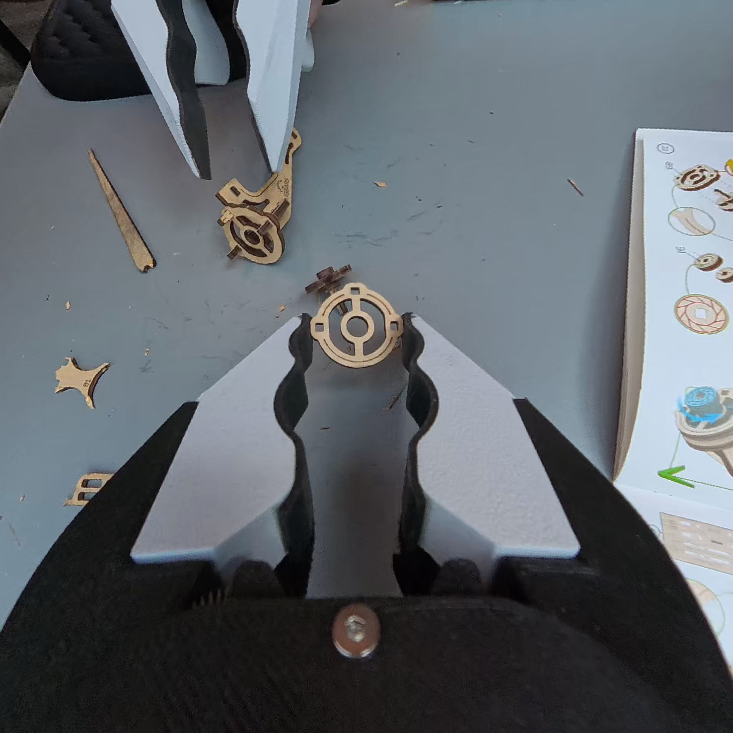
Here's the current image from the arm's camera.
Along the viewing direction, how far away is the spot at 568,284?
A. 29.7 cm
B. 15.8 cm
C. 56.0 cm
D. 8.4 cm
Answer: B
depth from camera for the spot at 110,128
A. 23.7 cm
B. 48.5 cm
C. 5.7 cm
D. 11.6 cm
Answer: A
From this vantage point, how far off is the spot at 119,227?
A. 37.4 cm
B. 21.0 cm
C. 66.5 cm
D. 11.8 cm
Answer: B
